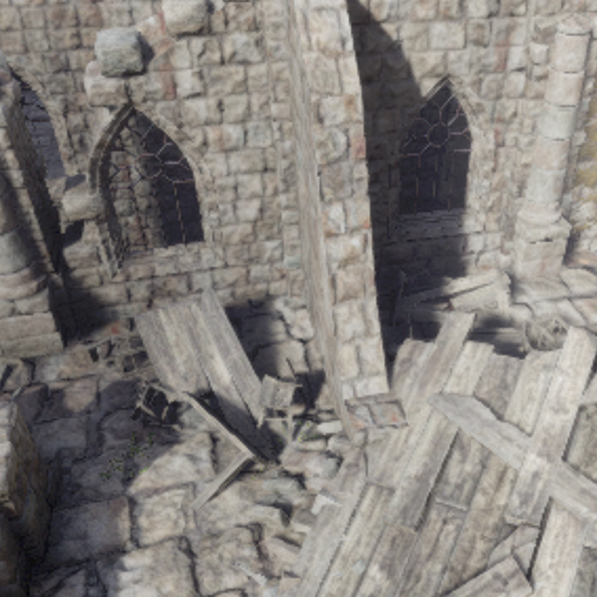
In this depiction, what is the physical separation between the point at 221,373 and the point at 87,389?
95.1 inches

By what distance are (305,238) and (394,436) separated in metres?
4.07

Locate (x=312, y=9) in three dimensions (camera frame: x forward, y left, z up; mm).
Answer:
(9362, -251, 3875)

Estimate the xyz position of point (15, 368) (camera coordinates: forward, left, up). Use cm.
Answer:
(1266, 493, -130)

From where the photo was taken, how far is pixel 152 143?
621 inches

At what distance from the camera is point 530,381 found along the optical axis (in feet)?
30.4

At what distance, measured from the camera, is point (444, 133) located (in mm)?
16957

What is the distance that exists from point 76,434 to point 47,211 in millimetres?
4029

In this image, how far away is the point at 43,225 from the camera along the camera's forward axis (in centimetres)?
1214

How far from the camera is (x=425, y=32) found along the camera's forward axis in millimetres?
11331

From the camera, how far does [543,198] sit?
13.0 metres

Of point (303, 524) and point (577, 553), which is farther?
point (303, 524)

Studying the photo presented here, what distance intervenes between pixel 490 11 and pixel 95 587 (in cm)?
1069

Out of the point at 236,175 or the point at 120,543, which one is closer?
the point at 120,543

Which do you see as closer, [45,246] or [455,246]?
[45,246]

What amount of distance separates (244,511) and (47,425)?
151 inches

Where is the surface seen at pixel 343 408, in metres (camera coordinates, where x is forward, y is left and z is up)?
(10.16, -0.74, -1.70)

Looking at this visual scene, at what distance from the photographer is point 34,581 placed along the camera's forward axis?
9195 mm

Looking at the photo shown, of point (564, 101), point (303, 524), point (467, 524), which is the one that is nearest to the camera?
point (467, 524)

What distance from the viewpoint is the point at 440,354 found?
10240mm

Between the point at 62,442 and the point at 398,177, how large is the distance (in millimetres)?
7553

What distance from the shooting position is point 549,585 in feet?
24.1

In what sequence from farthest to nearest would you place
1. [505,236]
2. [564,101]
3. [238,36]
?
[505,236] > [564,101] > [238,36]
